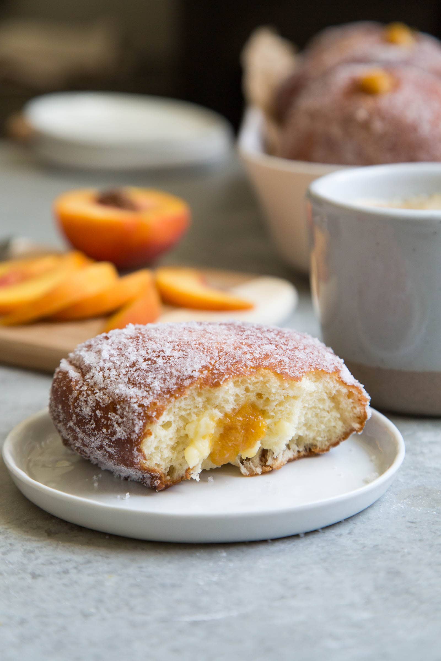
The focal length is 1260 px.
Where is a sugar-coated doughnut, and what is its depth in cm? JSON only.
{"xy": [203, 398], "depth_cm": 40.4}
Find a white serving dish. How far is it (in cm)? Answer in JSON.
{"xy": [124, 131], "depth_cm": 83.8}
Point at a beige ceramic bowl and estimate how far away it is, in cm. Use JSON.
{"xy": [280, 190], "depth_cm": 57.5}
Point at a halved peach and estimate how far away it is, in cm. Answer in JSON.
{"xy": [121, 223], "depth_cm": 58.9}
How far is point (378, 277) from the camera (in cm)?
44.9
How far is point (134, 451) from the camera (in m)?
0.40
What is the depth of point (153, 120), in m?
0.85
